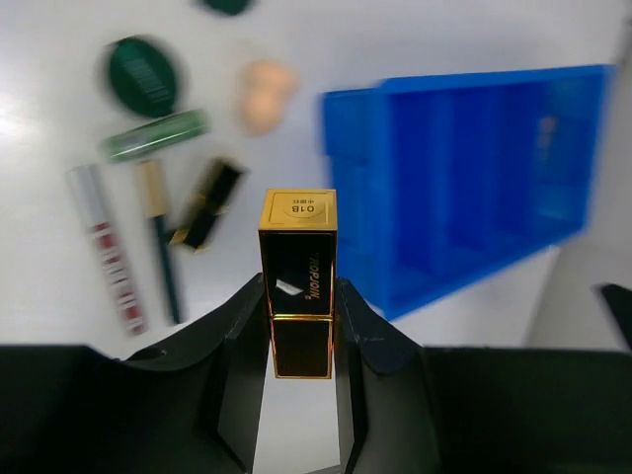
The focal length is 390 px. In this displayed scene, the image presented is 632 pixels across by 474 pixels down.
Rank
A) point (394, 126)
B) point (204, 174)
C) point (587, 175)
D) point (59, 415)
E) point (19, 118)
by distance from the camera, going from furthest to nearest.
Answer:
point (587, 175) > point (394, 126) > point (204, 174) > point (19, 118) > point (59, 415)

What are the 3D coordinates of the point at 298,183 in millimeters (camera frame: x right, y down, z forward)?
(-16, -51, 348)

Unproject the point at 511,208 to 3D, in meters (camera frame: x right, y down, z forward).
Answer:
(0.238, -0.039, 0.471)

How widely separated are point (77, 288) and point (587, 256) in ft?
2.45

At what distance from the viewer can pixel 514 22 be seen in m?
0.45

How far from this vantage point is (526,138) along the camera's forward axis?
43.5 centimetres

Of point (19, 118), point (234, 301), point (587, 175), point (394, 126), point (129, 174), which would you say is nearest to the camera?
point (234, 301)

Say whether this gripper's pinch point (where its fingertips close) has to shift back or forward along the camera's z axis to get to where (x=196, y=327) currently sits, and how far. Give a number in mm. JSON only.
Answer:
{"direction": "back", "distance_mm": 57}

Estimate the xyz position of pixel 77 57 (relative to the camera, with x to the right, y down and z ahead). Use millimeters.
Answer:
(-150, -115, 242)

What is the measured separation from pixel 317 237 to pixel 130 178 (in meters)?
0.22

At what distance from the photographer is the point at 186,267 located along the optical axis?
12.37 inches

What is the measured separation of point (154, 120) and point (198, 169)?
0.05m

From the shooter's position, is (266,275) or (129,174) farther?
(129,174)

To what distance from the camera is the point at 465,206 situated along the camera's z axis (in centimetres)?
42.9

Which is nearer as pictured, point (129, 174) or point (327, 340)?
point (327, 340)

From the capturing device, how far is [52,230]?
258 mm

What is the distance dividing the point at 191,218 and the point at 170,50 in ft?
0.39

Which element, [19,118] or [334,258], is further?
[19,118]

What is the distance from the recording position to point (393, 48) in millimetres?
365

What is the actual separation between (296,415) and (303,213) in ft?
1.20

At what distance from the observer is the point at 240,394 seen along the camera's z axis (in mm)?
87

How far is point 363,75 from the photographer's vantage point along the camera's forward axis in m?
0.36

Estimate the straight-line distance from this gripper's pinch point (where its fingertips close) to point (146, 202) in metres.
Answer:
0.18

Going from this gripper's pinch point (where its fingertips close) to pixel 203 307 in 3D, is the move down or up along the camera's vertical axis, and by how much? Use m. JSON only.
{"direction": "down", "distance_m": 0.040}

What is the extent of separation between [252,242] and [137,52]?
0.16 metres

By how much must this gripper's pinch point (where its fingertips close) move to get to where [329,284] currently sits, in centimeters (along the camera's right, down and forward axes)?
(1.0, -0.3, -3.0)

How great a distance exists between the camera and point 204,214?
0.29 metres
